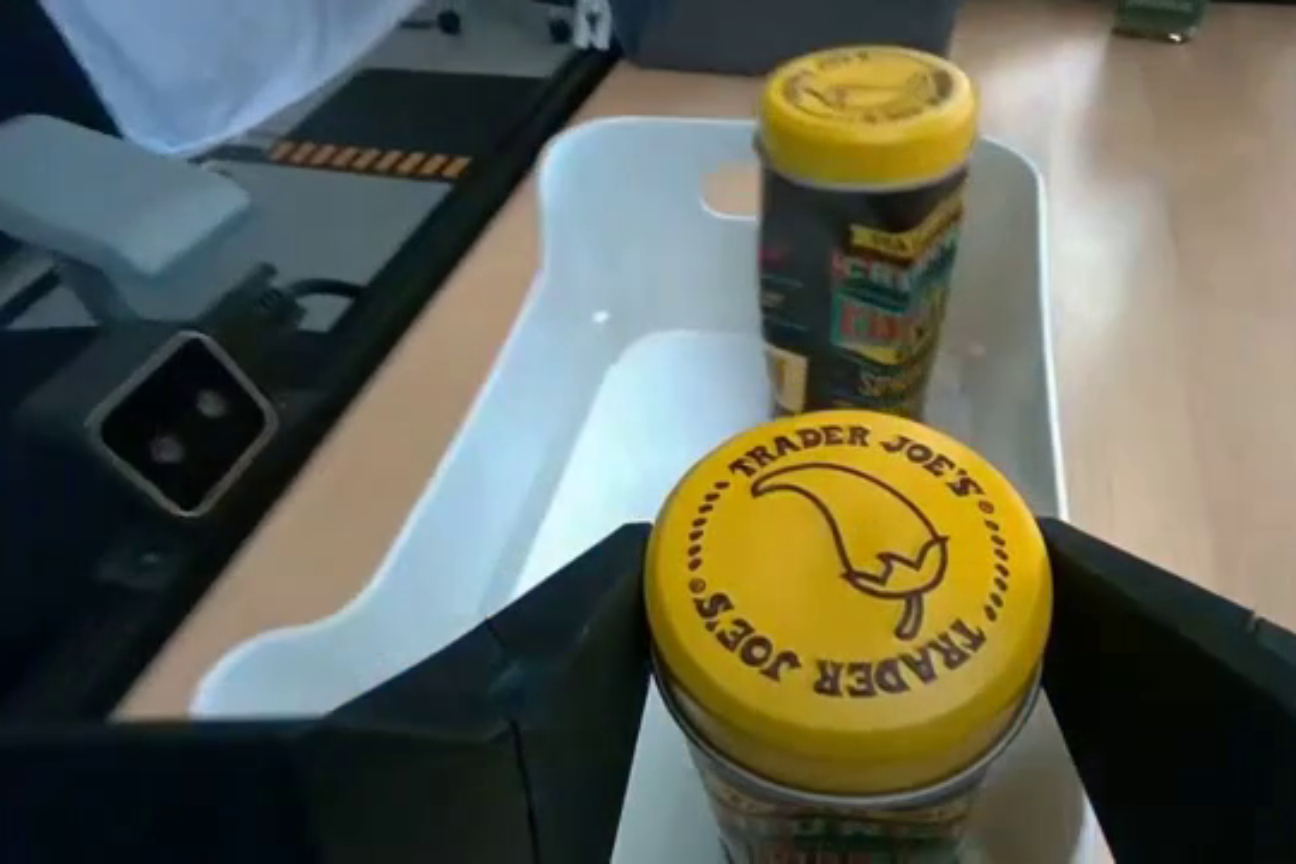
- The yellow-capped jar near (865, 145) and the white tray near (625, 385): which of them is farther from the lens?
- I think the white tray.
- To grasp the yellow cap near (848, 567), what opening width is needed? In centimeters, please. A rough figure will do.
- 4 centimeters or so.
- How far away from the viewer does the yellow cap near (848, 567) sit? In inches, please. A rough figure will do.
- Looks like 3 inches.
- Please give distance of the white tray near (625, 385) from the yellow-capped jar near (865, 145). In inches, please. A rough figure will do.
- Just about 5 inches.
